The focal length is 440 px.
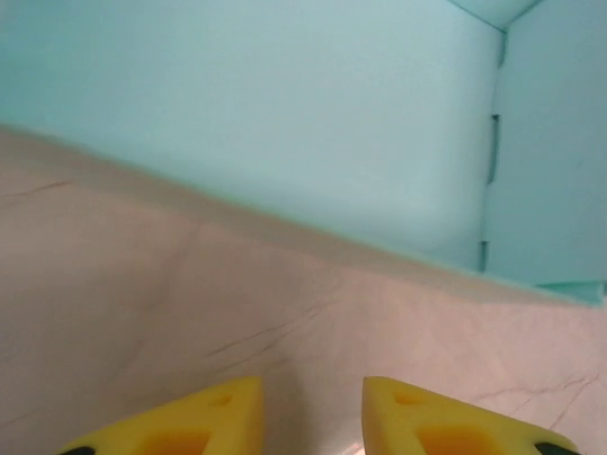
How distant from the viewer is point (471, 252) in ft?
0.451

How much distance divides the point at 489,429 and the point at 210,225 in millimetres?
72

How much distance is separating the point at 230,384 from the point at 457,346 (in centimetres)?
7.4

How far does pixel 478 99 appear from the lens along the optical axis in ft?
0.499

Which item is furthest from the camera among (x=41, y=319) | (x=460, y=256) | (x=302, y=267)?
(x=460, y=256)

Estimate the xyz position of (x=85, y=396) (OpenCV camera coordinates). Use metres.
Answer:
(-0.044, 0.035, 0.089)

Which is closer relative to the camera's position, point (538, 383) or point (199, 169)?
point (199, 169)

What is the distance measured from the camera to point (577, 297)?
0.345 feet

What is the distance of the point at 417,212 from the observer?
13.2cm

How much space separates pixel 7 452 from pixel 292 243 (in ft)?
0.238

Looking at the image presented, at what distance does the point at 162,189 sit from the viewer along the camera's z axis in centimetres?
10.4

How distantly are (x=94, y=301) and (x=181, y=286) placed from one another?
0.060 ft

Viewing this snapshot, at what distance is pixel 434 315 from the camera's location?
127mm

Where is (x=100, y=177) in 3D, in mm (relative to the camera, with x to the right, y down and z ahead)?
(-45, -11, 99)

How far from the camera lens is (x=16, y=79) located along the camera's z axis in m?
0.096

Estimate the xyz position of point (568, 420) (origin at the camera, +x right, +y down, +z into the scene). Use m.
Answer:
(0.086, 0.063, 0.140)

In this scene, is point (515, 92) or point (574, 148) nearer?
point (574, 148)

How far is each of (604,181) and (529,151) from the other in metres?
0.028

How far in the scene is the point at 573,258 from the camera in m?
0.109

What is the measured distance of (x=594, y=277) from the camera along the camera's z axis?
0.337ft

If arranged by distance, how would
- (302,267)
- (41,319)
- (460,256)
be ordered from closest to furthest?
(41,319) → (302,267) → (460,256)

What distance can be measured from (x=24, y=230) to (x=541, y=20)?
0.160 m
